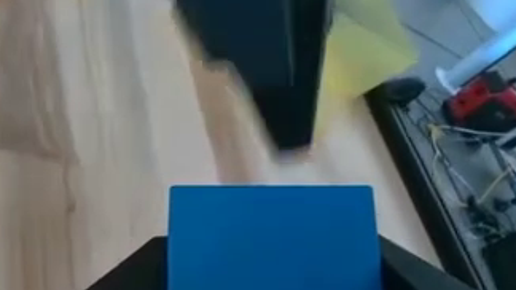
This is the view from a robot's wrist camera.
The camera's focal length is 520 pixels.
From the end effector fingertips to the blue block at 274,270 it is 0.8 in.
